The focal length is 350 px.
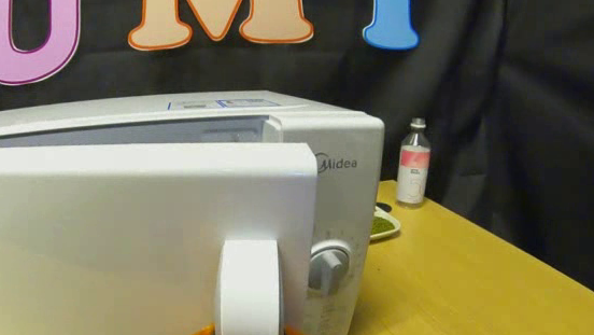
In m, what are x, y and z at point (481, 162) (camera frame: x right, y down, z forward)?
(0.486, -0.022, 0.811)

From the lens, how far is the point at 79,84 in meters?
0.516

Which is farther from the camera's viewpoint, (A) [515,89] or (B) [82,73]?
(A) [515,89]

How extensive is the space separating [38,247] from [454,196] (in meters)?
0.879

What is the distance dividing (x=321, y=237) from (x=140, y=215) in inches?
4.78

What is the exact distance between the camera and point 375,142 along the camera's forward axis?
200mm

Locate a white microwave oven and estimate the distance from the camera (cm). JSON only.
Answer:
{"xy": [338, 177], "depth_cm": 19.9}

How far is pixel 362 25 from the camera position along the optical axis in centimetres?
63.6

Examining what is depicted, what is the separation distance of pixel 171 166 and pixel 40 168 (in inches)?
2.15

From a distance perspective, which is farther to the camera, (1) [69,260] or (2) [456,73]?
(2) [456,73]

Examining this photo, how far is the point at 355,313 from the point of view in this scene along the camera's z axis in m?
0.322

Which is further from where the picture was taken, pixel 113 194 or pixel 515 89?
pixel 515 89

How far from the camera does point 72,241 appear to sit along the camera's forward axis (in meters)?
0.114

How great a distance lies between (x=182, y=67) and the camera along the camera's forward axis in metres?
0.562

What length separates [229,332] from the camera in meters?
0.102

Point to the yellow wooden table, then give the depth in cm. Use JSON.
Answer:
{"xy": [490, 317], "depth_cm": 30.3}

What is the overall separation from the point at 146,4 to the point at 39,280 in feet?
1.880

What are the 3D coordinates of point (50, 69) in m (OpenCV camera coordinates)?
(-0.447, -0.218, 0.493)

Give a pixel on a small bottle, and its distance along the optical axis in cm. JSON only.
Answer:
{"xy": [412, 163], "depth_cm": 59.2}

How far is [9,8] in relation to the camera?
0.427 m
